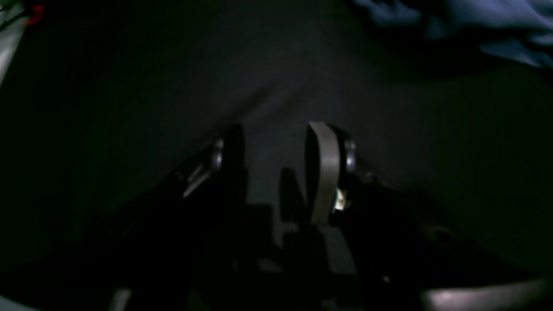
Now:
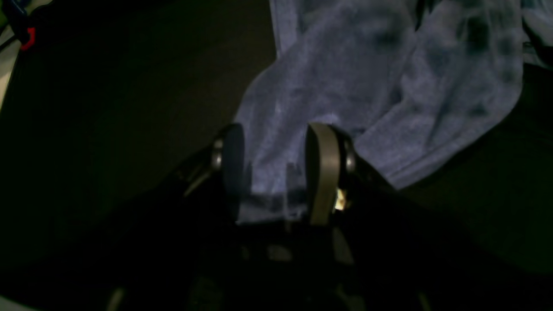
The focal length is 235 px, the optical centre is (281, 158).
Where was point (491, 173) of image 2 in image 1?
[468, 153]
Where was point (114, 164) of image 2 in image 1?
[108, 134]
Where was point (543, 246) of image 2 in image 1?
[513, 219]
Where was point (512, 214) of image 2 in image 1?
[485, 190]
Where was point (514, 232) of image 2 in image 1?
[487, 206]
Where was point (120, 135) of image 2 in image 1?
[115, 106]
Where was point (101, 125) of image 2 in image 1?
[96, 97]
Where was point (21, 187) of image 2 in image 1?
[9, 153]
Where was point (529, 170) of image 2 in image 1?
[502, 152]
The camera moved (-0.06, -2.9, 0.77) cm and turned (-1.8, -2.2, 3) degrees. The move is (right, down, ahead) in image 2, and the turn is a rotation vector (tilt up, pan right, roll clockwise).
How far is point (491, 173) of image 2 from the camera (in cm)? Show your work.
Same point in image 1: (468, 153)
Lens distortion: small
Corrected for the turn = (468, 153) rotated by (1.8, 2.2, -3) degrees = (483, 135)
Disparity in y = 135 − 173 = -38 px
Pixels from centre = 135 − 158 = -23 px
Depth = (focal length × move down − pixels from centre × move ahead) / disparity = (235 × (-2.9) − (-23) × 0.77) / (-38) = (-681.5 − (-17.71)) / (-38) = -663.79 / (-38) = 17.5 cm
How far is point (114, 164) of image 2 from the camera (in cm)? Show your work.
Same point in image 1: (108, 134)
Lens distortion: small
Corrected for the turn = (108, 134) rotated by (1.8, 2.2, -3) degrees = (120, 136)
Disparity in y = 136 − 164 = -28 px
Pixels from centre = 136 − 158 = -22 px
Depth = (focal length × move down − pixels from centre × move ahead) / disparity = (235 × (-2.9) − (-22) × 0.77) / (-28) = (-681.5 − (-16.94)) / (-28) = -664.56 / (-28) = 23.7 cm
